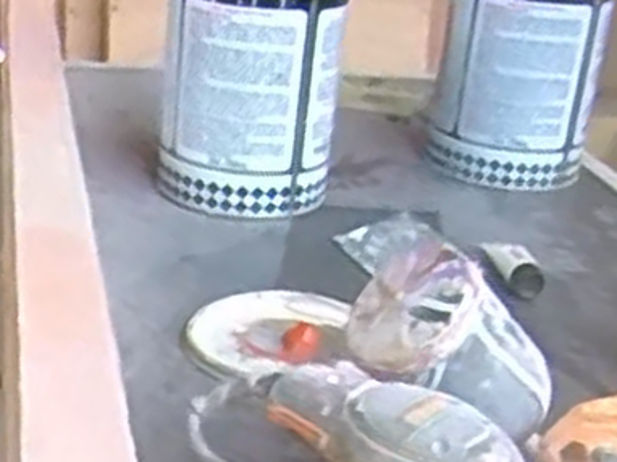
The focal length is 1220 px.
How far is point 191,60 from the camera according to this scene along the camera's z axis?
3.465ft

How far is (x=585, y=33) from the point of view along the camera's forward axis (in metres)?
1.139

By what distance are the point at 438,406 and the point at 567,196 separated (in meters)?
0.694

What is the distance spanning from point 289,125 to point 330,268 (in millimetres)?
145

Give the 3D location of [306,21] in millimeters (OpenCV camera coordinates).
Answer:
(-3, -174, 1046)

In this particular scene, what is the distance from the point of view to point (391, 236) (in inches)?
41.10

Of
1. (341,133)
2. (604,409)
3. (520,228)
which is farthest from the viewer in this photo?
(341,133)

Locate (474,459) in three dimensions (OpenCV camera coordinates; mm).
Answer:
(71, 98, 524)

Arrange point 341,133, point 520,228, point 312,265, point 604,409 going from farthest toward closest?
point 341,133 → point 520,228 → point 312,265 → point 604,409

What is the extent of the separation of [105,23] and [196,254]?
0.987 metres

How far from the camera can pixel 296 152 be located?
1072 mm

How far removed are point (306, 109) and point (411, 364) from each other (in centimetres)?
49.8

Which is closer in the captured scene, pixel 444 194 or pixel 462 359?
pixel 462 359

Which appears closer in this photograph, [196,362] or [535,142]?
[196,362]

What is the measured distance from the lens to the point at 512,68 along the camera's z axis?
1.177 metres

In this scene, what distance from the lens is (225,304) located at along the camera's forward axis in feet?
2.977

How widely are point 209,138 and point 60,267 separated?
15.11 inches

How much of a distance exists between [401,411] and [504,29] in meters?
0.682

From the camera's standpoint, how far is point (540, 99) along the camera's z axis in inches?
46.81

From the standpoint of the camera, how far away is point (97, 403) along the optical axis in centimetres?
57.6

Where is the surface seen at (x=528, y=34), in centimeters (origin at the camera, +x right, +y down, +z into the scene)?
(19.9, -17.7, 115.4)

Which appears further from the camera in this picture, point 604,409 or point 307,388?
point 604,409

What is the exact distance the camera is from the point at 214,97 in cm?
106.2
